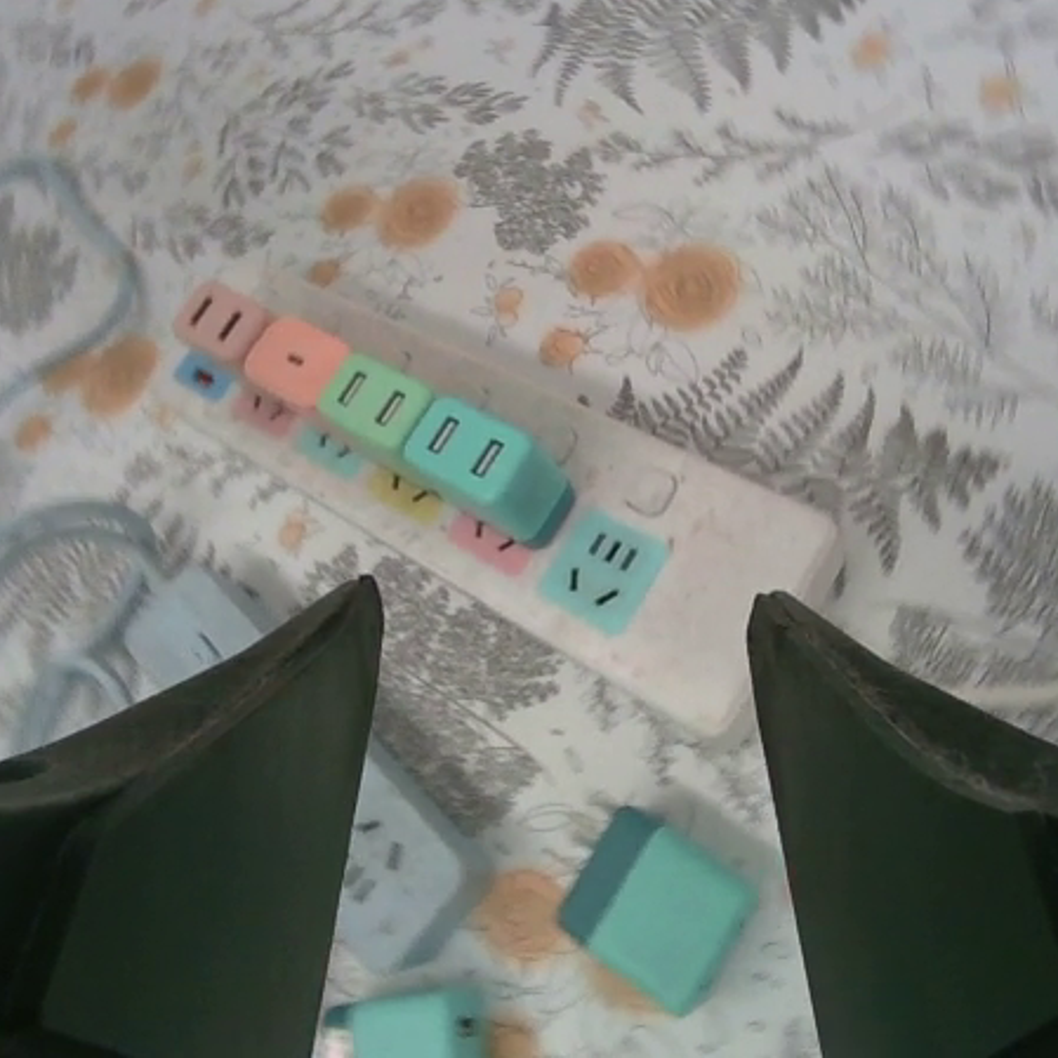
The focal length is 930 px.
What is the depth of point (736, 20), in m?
0.422
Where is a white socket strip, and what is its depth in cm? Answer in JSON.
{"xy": [741, 540], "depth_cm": 29.1}
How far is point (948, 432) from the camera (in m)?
0.315
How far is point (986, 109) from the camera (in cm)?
35.9
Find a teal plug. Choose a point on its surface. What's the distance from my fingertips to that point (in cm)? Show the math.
Where the fingertips would meet: at (564, 608), depth: about 14.9 cm
Teal plug: at (651, 906), depth: about 26.1 cm
Forward = object depth - fingertip depth = 26.1 - 14.9 = 11.2 cm
Right of the fingertips: about 2.3 cm
Down from the fingertips: about 9.9 cm
Total distance = sqrt(forward^2 + right^2 + down^2) = sqrt(11.2^2 + 2.3^2 + 9.9^2) = 15.1 cm
